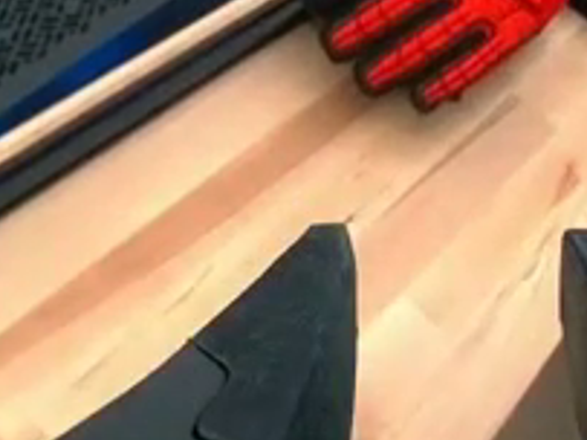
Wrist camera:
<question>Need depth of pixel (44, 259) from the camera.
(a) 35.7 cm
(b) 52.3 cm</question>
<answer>b</answer>
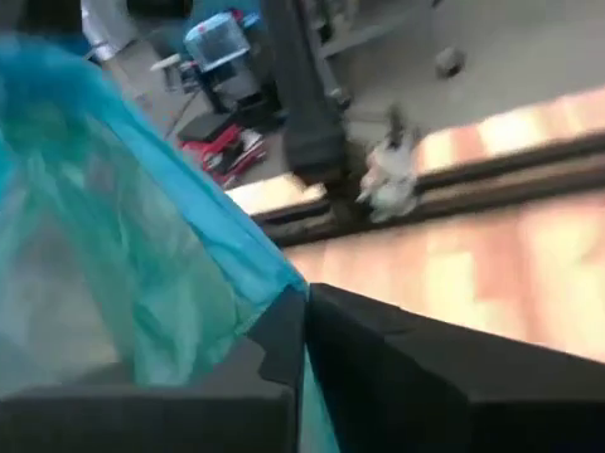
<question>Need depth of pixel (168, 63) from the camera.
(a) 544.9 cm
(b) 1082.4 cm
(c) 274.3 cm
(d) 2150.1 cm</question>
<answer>c</answer>
